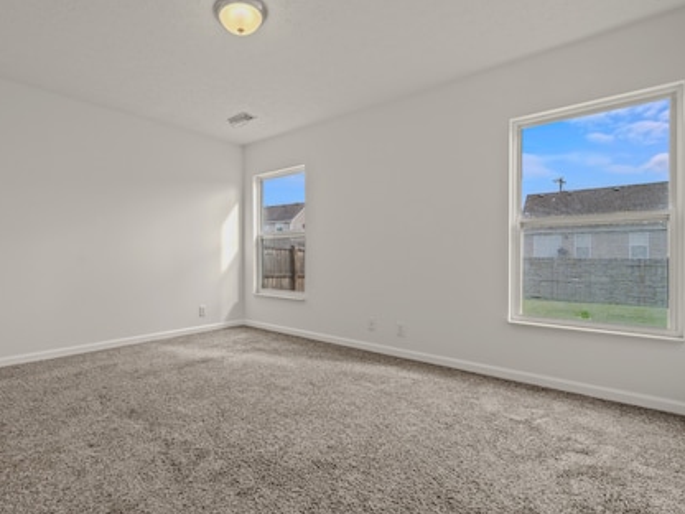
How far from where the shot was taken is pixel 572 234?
340 centimetres

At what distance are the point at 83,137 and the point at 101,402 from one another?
8.78 ft

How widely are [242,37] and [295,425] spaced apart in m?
2.62

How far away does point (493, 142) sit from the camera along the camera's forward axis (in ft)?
11.9

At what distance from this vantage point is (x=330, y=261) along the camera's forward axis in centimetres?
468

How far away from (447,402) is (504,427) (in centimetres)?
43

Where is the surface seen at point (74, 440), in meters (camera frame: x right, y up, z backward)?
(-1.44, -0.98, -1.99)

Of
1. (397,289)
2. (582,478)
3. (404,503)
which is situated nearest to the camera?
(404,503)

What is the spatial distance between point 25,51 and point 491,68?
145 inches

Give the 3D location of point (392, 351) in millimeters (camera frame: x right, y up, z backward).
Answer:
(442, -931, -4173)

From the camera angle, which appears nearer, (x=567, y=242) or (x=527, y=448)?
(x=527, y=448)

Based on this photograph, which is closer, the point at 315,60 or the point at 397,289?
the point at 315,60

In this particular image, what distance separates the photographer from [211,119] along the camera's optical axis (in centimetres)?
446

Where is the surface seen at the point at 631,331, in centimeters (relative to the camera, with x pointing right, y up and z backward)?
(188, -50, -310)

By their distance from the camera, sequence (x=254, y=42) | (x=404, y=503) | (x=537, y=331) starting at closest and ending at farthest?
(x=404, y=503)
(x=254, y=42)
(x=537, y=331)

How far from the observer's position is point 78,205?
3697mm

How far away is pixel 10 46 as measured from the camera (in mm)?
2679

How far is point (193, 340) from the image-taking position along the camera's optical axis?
445cm

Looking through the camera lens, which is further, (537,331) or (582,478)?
(537,331)

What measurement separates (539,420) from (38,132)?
4.57 meters

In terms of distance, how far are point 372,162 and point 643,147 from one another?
82.7 inches

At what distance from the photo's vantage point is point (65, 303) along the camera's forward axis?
3593mm

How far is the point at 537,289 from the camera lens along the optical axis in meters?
3.53
